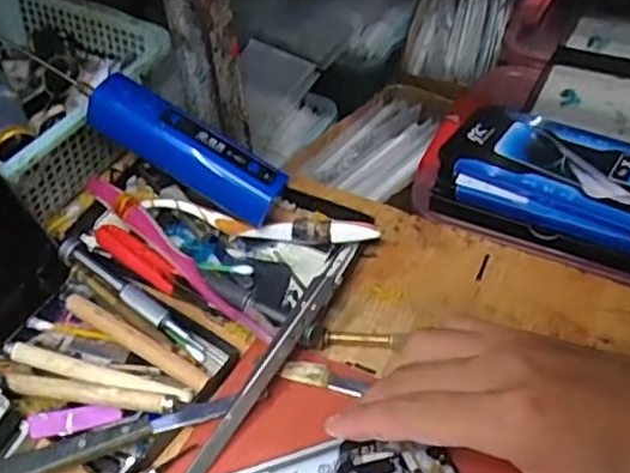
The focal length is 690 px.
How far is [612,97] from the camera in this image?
0.555 meters

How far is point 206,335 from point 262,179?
0.329 feet

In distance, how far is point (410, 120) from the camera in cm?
65.6

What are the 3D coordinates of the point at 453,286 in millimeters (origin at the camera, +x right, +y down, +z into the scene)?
(84, 31, 418)

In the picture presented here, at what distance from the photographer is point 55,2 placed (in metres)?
0.522

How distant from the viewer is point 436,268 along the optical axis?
0.428 metres

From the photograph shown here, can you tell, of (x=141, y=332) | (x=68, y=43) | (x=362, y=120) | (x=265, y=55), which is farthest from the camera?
(x=265, y=55)

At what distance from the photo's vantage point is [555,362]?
0.963 feet

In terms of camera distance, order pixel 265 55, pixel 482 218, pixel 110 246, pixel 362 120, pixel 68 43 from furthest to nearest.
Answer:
pixel 265 55
pixel 362 120
pixel 68 43
pixel 482 218
pixel 110 246

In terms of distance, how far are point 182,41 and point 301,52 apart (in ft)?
1.084

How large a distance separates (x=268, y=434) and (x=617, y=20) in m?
0.496

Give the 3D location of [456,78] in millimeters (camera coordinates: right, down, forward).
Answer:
(141, -158, 689)

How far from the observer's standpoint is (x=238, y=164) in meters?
0.419

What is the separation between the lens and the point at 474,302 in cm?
41.2

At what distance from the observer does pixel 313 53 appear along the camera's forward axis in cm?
71.9

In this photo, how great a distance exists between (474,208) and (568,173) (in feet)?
0.214

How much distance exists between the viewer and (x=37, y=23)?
539 mm

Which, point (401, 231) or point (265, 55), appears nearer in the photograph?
point (401, 231)

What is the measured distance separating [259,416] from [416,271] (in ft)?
0.448

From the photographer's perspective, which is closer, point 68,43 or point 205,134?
point 205,134

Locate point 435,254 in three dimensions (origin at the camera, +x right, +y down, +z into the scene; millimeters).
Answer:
(76, 11, 436)

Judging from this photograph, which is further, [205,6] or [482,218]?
[482,218]

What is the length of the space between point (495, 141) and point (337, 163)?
173mm
